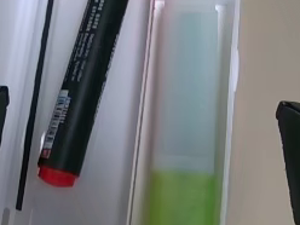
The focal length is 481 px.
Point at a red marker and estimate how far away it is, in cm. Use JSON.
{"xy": [90, 70], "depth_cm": 20.3}
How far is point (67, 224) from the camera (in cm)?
19.8
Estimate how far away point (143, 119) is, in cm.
20.7
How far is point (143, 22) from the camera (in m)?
0.22
